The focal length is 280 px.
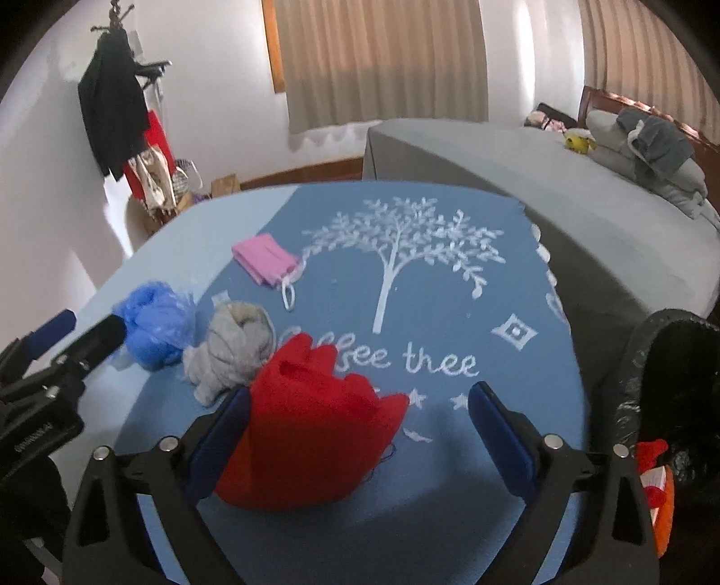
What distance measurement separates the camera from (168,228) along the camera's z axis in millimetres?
398

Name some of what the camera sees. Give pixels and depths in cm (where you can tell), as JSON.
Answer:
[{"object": "red cloth", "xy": [311, 432], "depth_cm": 9.5}, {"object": "black-lined trash bin", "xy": [675, 396]}]

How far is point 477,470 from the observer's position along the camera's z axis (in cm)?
10.9

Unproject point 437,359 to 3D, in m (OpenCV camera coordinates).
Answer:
(0.046, 0.032, 0.161)

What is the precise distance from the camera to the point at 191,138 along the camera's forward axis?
1488 mm

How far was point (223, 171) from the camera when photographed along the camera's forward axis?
176.0cm

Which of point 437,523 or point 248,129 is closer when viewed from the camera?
point 437,523

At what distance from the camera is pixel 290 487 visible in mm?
93

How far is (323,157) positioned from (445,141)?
1.326 m

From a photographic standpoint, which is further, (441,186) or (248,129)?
(248,129)

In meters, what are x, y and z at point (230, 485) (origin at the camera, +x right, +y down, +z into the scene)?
(-0.056, 0.077, 0.091)

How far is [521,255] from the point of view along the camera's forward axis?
23.1 centimetres

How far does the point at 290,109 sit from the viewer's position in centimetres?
151.7

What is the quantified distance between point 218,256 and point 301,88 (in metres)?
1.865

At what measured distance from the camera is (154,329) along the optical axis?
0.517 ft

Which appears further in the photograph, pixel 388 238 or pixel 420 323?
pixel 388 238

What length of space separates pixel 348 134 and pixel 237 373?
2153mm

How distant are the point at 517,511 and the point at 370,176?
5.672 feet
